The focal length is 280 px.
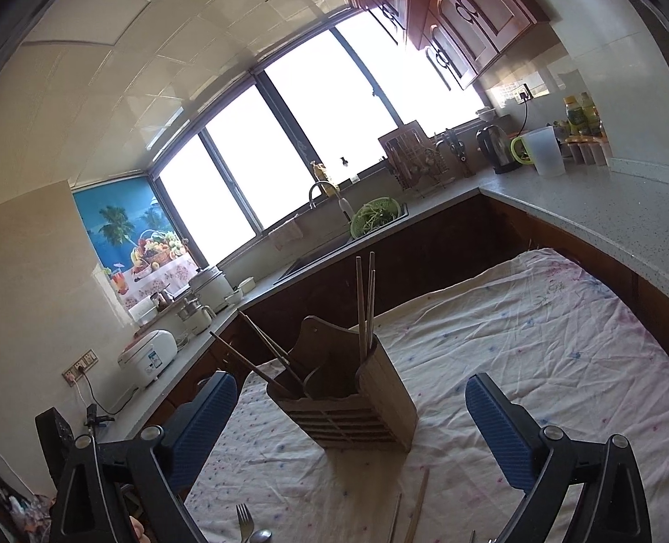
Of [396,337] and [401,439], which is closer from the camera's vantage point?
[401,439]

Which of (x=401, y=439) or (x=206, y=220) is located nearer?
(x=401, y=439)

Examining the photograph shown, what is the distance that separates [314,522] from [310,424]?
134 mm

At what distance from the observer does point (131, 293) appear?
158.7cm

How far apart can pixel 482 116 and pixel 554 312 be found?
5.321 feet

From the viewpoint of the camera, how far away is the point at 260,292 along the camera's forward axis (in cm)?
155.7

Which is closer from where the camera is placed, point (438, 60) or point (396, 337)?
point (396, 337)

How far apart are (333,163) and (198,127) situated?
4.005ft

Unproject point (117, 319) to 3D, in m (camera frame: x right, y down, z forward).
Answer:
(-1.336, 0.260, 1.319)

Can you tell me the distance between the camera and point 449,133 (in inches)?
51.60

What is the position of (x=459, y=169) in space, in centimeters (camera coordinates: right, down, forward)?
(68.7, -58.5, 138.6)

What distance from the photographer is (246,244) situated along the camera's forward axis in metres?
2.152

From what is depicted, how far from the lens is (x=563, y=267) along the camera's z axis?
0.374m

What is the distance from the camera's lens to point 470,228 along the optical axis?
3.689 feet

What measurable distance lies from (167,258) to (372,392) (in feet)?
7.487

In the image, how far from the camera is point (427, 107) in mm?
1575

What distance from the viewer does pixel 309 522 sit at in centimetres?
23.5

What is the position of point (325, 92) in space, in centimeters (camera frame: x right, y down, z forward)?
(-8.2, -127.4, 169.6)

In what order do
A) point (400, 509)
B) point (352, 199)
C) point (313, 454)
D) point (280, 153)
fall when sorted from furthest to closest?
1. point (280, 153)
2. point (352, 199)
3. point (313, 454)
4. point (400, 509)

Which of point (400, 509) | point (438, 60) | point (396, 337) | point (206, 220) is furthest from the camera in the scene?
point (206, 220)

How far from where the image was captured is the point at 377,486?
0.822 feet

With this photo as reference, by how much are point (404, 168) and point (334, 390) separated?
1386 millimetres

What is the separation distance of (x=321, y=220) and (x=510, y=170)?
119.0 cm
